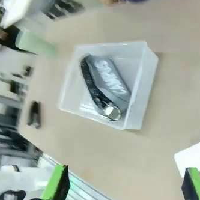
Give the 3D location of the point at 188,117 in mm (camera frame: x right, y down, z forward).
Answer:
(192, 39, 444)

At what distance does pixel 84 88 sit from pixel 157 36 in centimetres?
30.0

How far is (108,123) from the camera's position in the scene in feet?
1.73

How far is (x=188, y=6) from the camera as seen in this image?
506 mm

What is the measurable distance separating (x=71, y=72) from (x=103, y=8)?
11.11 inches

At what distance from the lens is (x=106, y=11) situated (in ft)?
2.46

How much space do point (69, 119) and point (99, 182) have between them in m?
0.25

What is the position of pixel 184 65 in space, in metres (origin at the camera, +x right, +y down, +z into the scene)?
(0.198, -0.083, 0.480)

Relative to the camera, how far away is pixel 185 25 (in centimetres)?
50.1

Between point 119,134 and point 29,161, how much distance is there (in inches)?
78.86

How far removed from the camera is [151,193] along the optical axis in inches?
18.20

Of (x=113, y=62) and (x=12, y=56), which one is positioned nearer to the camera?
(x=113, y=62)

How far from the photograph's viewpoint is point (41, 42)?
895 mm

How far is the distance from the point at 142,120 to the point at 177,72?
14.5cm

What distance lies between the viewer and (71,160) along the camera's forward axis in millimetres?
693

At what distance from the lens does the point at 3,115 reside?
2.01m

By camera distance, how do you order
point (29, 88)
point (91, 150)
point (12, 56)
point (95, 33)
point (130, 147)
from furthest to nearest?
point (12, 56) > point (29, 88) > point (95, 33) > point (91, 150) > point (130, 147)

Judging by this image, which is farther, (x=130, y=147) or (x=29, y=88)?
(x=29, y=88)

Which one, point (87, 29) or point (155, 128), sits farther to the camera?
point (87, 29)

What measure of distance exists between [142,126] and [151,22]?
0.964ft

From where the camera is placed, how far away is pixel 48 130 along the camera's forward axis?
835 mm

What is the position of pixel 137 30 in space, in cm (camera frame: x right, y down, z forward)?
(10.8, -20.7, 61.7)

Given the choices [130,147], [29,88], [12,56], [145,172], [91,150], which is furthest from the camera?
[12,56]
